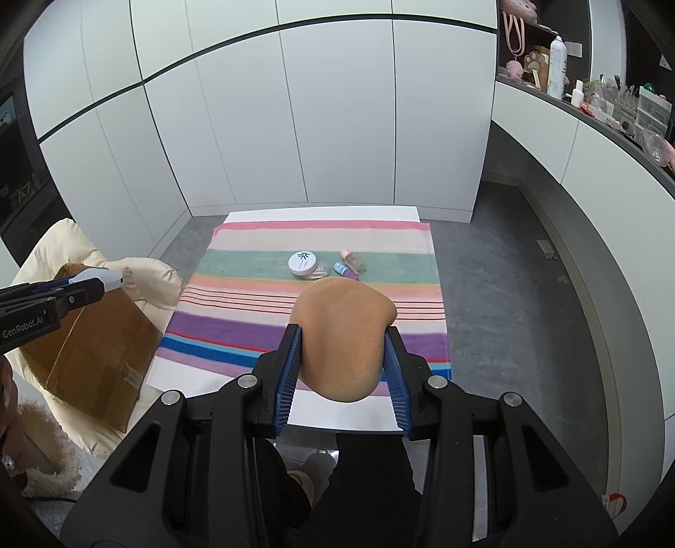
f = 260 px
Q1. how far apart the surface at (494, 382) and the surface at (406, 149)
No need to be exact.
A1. 1042 mm.

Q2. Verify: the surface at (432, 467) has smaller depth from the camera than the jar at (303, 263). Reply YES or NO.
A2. YES.

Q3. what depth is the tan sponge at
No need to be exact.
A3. 108 mm.

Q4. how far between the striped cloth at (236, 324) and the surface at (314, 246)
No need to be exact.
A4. 246 mm.

